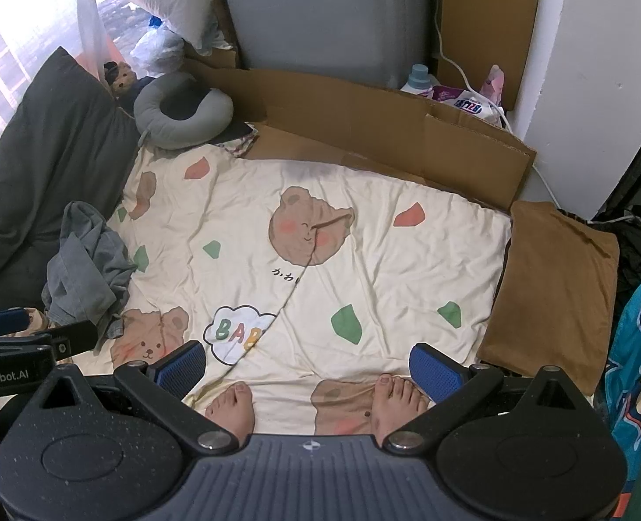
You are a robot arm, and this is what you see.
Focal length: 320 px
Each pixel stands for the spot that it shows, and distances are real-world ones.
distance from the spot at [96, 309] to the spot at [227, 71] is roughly 0.72 metres
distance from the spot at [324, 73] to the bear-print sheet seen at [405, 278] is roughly 0.54 metres
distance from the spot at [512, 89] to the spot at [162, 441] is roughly 1.00 metres
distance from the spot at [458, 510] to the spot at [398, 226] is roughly 0.69 metres
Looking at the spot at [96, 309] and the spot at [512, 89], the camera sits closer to the spot at [96, 309].
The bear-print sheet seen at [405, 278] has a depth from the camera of 0.64 metres.
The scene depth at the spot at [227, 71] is 0.80 metres.
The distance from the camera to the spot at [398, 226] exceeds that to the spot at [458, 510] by 0.66 metres.
